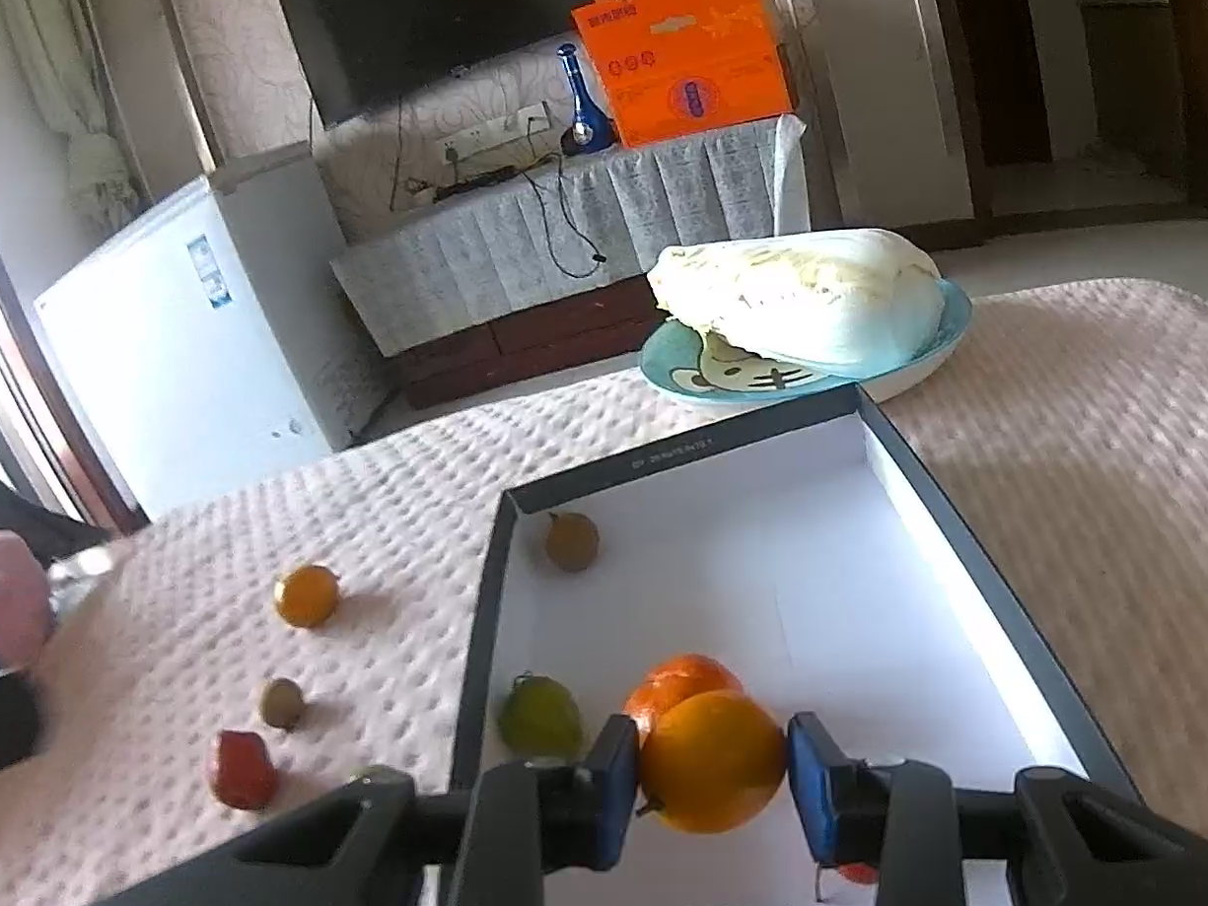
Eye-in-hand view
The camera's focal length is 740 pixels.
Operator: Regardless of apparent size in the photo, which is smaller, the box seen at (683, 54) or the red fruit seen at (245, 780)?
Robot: the red fruit
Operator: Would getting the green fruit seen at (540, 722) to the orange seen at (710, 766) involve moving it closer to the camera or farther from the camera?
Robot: closer
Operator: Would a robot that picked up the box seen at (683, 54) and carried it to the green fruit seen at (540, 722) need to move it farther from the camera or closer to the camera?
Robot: closer
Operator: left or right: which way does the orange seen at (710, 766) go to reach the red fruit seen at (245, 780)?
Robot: left
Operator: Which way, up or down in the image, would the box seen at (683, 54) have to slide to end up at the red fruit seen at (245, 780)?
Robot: down
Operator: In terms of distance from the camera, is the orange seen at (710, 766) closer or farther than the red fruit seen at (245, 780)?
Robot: closer
